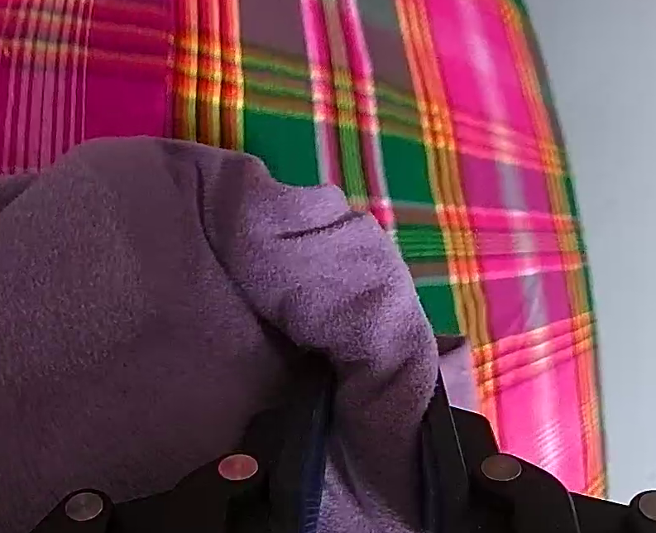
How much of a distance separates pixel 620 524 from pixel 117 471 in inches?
4.19

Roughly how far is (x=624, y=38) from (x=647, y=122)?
0.178 metres

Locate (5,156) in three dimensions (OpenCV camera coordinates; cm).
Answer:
(-10.3, -3.2, 13.6)

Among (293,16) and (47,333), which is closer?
(47,333)

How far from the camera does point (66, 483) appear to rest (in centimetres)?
10.1

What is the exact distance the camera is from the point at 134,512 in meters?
0.072

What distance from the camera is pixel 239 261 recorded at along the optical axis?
121mm

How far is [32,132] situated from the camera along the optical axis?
14.2cm

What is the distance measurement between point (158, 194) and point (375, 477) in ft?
0.276

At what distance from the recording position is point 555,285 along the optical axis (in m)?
0.339

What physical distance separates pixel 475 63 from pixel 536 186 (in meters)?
0.100

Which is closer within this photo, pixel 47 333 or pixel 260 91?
pixel 47 333

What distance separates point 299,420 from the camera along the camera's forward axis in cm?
9.4

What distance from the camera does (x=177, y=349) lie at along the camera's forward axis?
11.9cm

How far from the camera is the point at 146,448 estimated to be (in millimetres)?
113

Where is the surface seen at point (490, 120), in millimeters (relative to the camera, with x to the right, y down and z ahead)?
(108, -97, 320)

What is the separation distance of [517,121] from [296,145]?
210mm

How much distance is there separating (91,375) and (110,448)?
0.060 feet

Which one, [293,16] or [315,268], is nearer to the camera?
[315,268]

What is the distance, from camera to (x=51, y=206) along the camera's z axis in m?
0.110

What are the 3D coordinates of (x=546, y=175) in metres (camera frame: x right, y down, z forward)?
(0.166, -0.068, 0.361)

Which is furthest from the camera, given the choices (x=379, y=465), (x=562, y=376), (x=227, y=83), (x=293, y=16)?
(x=562, y=376)

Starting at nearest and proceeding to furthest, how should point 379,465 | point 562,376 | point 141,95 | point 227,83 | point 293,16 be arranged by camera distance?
point 379,465, point 141,95, point 227,83, point 293,16, point 562,376
